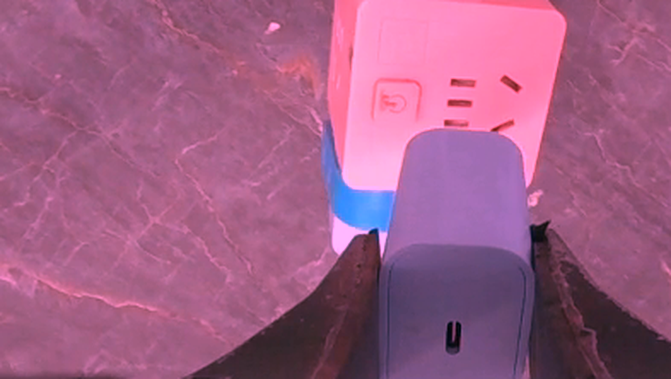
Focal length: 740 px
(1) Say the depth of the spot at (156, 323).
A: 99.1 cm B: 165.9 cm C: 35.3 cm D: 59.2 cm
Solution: C: 35.3 cm
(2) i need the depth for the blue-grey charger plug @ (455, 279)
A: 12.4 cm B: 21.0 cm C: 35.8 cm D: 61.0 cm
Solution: A: 12.4 cm
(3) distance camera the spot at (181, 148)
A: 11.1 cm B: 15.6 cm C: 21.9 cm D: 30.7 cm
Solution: D: 30.7 cm
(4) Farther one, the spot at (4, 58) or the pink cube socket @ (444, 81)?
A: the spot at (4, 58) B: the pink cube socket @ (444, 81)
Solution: A: the spot at (4, 58)
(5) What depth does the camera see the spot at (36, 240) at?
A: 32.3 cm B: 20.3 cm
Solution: A: 32.3 cm
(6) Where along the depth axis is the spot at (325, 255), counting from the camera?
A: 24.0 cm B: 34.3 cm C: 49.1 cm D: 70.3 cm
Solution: B: 34.3 cm
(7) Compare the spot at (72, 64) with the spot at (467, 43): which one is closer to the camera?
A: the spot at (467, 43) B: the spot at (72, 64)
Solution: A: the spot at (467, 43)
